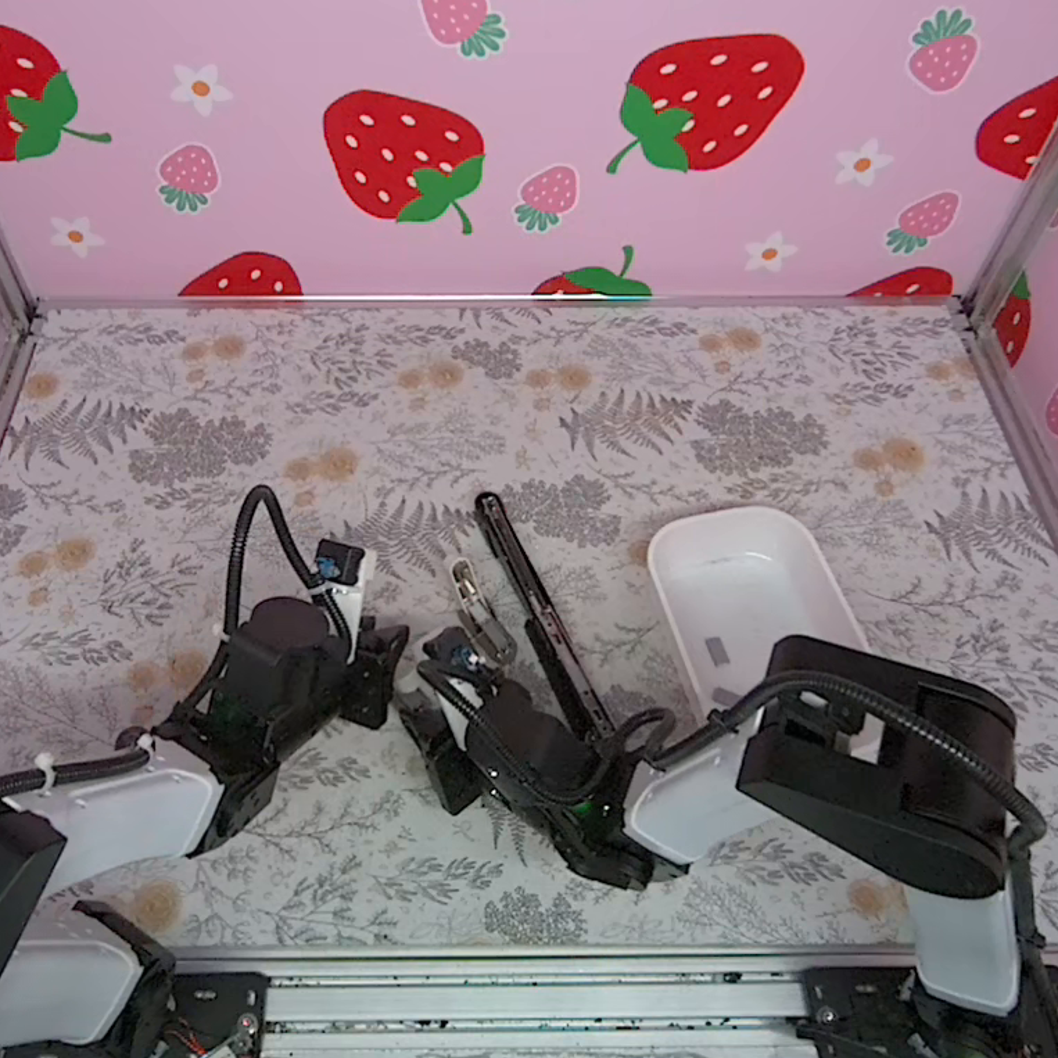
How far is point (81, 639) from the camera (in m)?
0.964
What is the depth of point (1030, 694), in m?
0.924
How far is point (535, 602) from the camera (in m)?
0.961
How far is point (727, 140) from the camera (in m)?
1.108
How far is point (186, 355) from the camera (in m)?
1.191
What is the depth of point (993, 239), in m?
1.206
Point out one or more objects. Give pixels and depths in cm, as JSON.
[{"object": "aluminium base rail frame", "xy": [687, 1048], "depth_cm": 74.7}]
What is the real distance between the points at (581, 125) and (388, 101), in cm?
20.8
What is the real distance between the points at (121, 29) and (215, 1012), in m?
0.866
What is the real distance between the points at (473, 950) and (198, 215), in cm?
81.6
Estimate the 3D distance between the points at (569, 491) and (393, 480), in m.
0.187
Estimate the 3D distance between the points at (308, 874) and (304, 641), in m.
0.259
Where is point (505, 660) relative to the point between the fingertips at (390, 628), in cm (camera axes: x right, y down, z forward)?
10.5, 3.9, 4.2
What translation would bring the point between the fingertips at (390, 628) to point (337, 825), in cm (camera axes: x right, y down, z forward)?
-4.1, 15.5, -5.0
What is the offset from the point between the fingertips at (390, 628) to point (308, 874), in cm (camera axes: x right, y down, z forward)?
-6.3, 18.4, -7.4
